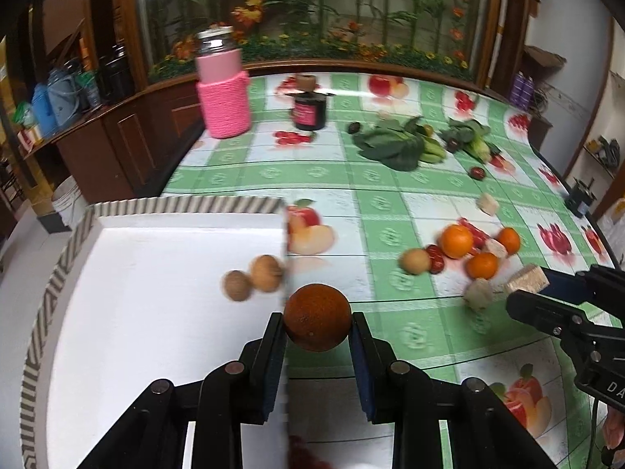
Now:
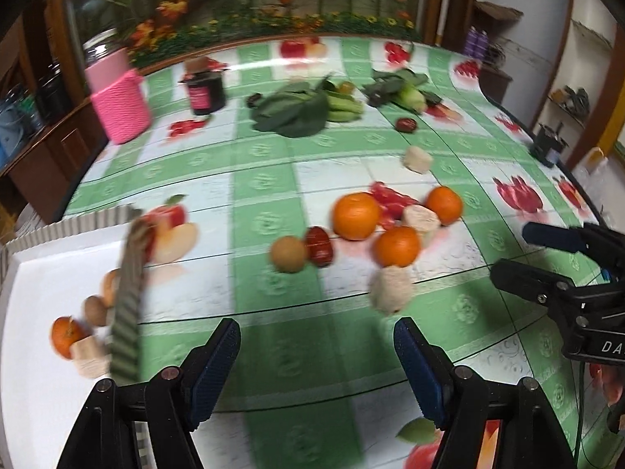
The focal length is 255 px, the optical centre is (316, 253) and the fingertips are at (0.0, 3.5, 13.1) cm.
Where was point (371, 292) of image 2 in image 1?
[465, 295]
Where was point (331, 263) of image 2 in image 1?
[440, 272]
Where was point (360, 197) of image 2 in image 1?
[461, 228]
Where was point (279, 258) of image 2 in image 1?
[409, 264]
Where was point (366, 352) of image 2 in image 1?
[464, 335]
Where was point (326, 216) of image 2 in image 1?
[433, 239]
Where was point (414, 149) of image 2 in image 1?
[487, 195]
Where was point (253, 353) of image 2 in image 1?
[392, 330]
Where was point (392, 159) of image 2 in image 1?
[469, 201]
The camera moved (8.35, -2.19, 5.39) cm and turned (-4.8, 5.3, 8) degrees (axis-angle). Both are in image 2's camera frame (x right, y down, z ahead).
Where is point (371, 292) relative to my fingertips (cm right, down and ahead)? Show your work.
In image 1: (465, 295)
Lens distortion: too large to triangulate
Estimated depth ≈ 15.9 cm
Right of the camera = (x - centre x) · depth / focal length = (371 - 316) · 15.9 / 255 = 3.4 cm
Down from the camera = (y - centre y) · depth / focal length = (292 - 253) · 15.9 / 255 = 2.4 cm
From the fingertips = (right, down, depth) - fingertips = (3.4, 2.4, 15.9) - (0.0, 3.5, 13.1) = (3.4, -1.1, 2.8) cm
If I closed now, would that point be between the fingertips? no
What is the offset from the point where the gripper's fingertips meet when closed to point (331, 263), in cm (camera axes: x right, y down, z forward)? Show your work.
In image 1: (440, 272)
Lens distortion: too large to triangulate
Estimated depth ≈ 17.1 cm
Right of the camera = (x - centre x) · depth / focal length = (331 - 316) · 17.1 / 255 = 1.0 cm
Down from the camera = (y - centre y) · depth / focal length = (263 - 253) · 17.1 / 255 = 0.7 cm
From the fingertips = (right, down, depth) - fingertips = (1.0, 0.7, 17.1) - (0.0, 3.5, 13.1) = (1.0, -2.8, 4.0) cm
If I closed now, would that point be between the fingertips? no
